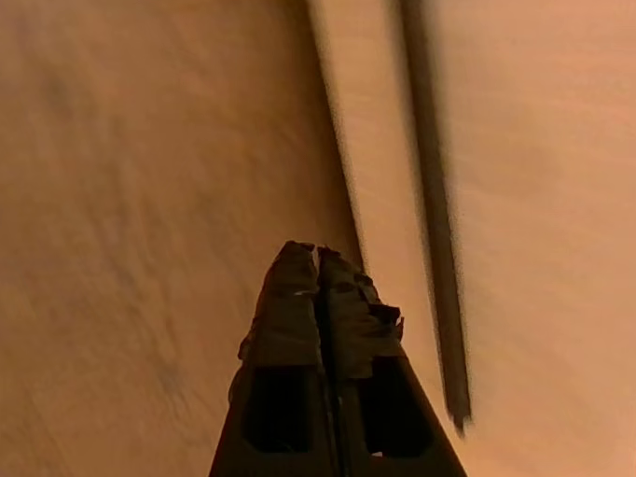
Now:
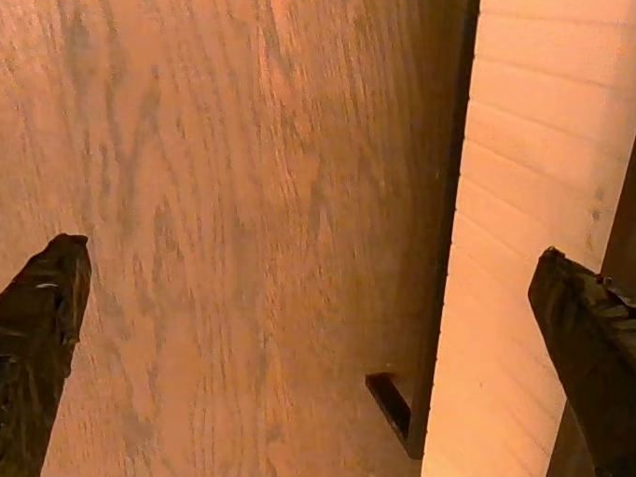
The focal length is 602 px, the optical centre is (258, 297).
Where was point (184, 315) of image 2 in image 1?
[179, 272]
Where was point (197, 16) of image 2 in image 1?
[134, 56]
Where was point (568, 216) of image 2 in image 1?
[392, 117]
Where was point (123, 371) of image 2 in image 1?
[146, 326]
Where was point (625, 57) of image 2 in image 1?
[385, 20]
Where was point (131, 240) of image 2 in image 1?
[128, 225]
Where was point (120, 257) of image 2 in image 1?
[123, 240]
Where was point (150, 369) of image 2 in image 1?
[165, 320]
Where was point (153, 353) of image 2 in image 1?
[164, 307]
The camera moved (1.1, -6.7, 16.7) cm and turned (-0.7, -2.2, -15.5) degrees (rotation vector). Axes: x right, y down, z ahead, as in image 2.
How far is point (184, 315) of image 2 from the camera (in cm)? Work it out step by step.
Match in image 1: (179, 272)
Lens distortion: small
Corrected for the turn = (179, 272) rotated by (0.7, 2.2, 15.5) degrees = (213, 248)
Disparity in y = 248 - 315 = -67 px
Pixels from centre = 248 - 297 = -49 px
Depth = (focal length * move down - pixels from centre * move ahead) / disparity = (602 * (-6.7) - (-49) * 16.7) / (-67) = (-4033.4 - (-818.3)) / (-67) = -3215.1 / (-67) = 48.0 cm
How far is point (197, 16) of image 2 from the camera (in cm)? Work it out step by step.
Match in image 1: (134, 56)
Lens distortion: small
Corrected for the turn = (134, 56) rotated by (0.7, 2.2, 15.5) degrees = (227, 27)
Disparity in x = 227 - 197 = 30 px
Pixels from centre = 227 - 258 = -31 px
Depth = (focal length * move right - pixels from centre * move ahead) / disparity = (602 * 1.1 - (-31) * 16.7) / 30 = (662.2 - (-517.7)) / 30 = 1179.9 / 30 = 39.3 cm
